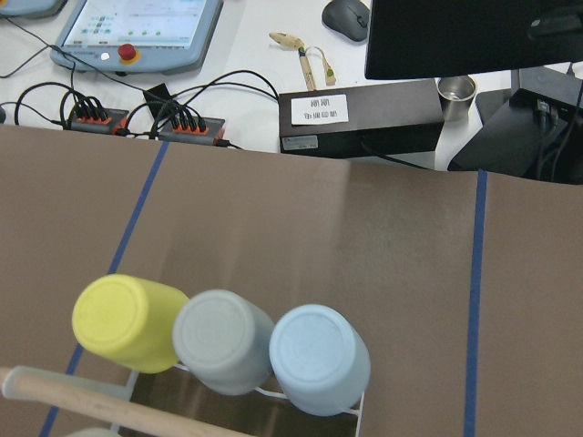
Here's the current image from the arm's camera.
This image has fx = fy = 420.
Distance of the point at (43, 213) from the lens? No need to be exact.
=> 53 cm
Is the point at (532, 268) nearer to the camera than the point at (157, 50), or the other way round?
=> the point at (532, 268)
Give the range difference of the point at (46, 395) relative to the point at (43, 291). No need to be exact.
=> -22 cm
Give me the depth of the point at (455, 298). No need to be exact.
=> 43 cm
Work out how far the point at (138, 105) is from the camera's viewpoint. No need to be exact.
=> 74 cm
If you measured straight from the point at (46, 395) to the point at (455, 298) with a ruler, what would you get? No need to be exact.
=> 36 cm
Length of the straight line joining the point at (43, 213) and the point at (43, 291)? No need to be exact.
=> 11 cm
